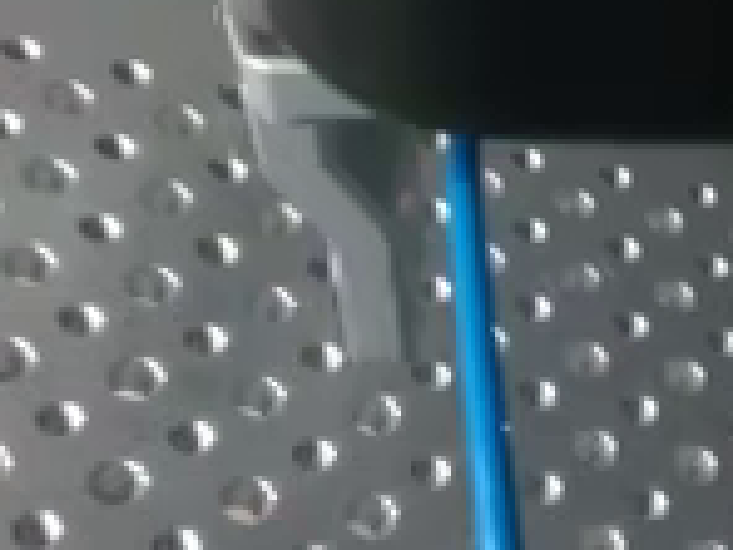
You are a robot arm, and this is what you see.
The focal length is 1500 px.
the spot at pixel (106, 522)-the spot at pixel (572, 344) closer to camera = spot at pixel (106, 522)
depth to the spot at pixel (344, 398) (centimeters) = 26.0
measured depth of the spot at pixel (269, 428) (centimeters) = 25.3
